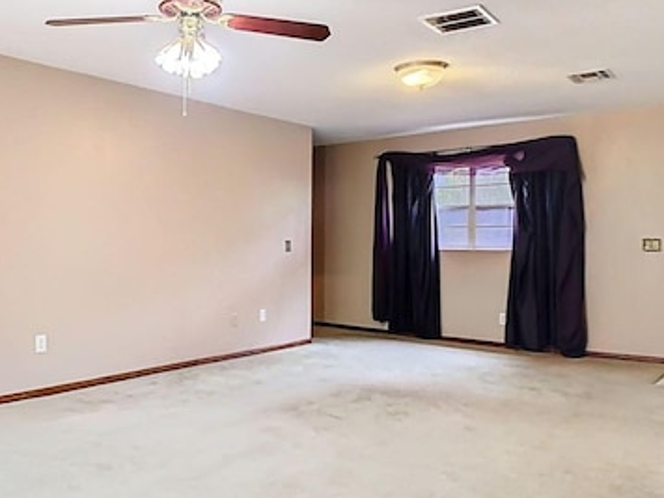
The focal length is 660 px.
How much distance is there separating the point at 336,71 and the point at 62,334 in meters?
2.72

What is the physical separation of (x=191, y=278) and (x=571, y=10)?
353 cm

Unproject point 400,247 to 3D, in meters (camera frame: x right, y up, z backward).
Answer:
(0.75, 0.02, -7.56)

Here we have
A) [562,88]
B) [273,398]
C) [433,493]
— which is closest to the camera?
[433,493]

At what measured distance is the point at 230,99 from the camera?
565cm

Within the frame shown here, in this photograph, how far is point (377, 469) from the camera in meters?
3.14

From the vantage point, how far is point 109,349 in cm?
487

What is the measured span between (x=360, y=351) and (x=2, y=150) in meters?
3.77

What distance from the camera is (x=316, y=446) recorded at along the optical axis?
3.46 m

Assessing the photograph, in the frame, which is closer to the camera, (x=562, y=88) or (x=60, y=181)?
(x=60, y=181)

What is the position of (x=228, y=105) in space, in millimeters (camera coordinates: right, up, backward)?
(-951, 1301, -5877)

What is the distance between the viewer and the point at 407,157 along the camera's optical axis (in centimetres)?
747

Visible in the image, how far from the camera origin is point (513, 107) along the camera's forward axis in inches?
240

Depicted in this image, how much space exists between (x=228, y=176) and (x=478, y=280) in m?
2.94

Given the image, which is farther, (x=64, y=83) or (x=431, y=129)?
(x=431, y=129)

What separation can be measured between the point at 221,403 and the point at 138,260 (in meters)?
1.49

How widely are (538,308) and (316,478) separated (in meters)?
4.20

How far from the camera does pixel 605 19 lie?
3731 millimetres

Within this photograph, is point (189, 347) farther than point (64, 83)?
Yes

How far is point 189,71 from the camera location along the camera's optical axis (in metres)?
3.23

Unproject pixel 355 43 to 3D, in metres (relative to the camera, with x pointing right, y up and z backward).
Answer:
(0.13, 1.25, -4.04)

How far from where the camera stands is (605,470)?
3243 millimetres

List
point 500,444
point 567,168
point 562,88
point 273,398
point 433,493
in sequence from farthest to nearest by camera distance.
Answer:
point 567,168 > point 562,88 > point 273,398 > point 500,444 > point 433,493
